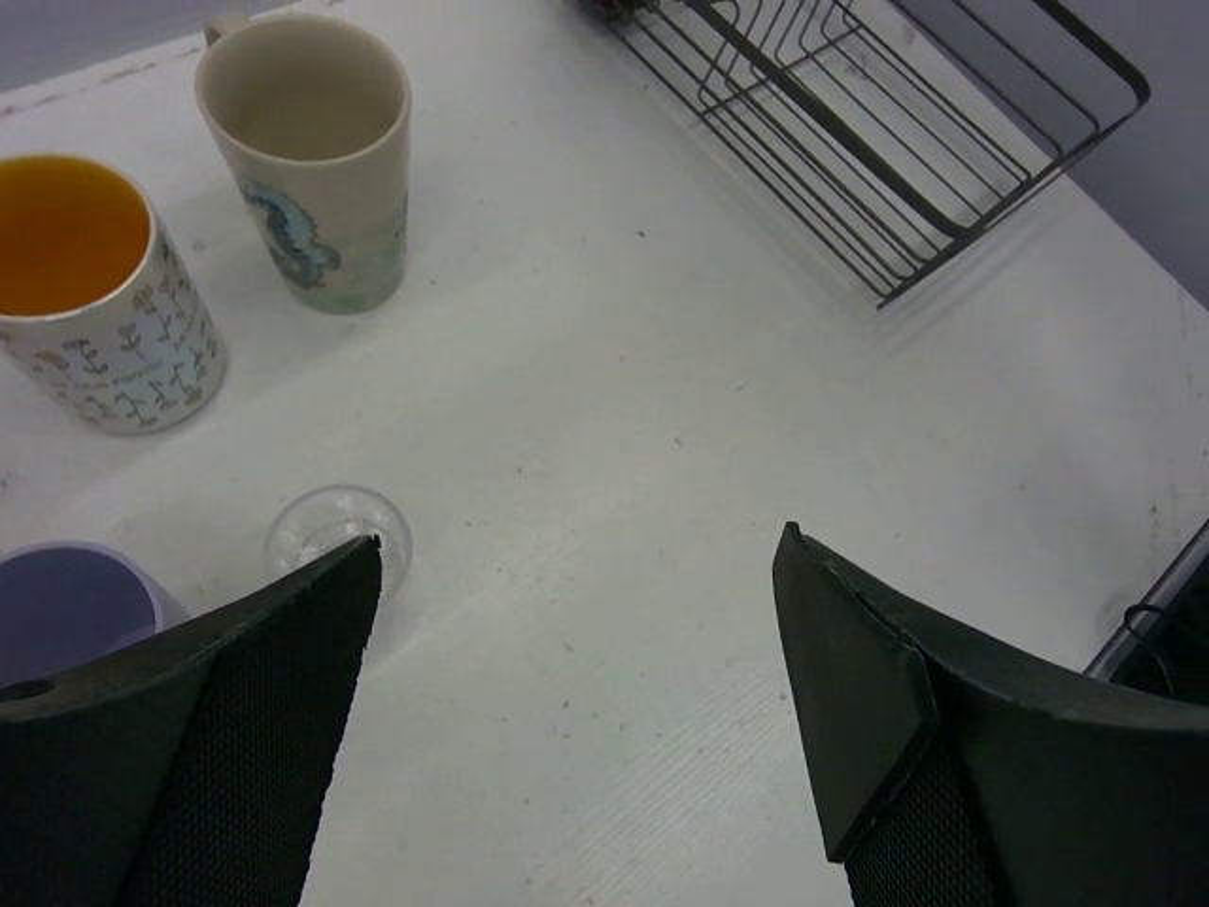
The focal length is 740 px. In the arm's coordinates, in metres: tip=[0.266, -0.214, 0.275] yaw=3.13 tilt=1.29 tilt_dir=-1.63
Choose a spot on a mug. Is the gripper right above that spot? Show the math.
Mug: at (305, 99)
Spot straight below the gripper: (501, 720)
Gap right in the image: about -0.125 m
Gap up in the image: about 0.285 m
Image right, in the arm's axes = (cos(yaw), sin(yaw)) = (cos(3.13), sin(3.13)) = (-1.000, 0.012)
Image up, in the arm's axes = (-sin(yaw), cos(yaw)) = (-0.012, -1.000)
Move = gap right * image right + gap up * image up = -0.125 * (-1.000, 0.012) + 0.285 * (-0.012, -1.000) = (0.122, -0.286) m
Goal = tip + move = (0.266, -0.214) + (0.122, -0.286) = (0.388, -0.500) m
Distance to move = sqrt(0.122^2 + (-0.286)^2) = 0.311 m
Lined up (within 0.02 m)? 0.311 >= 0.02, so no
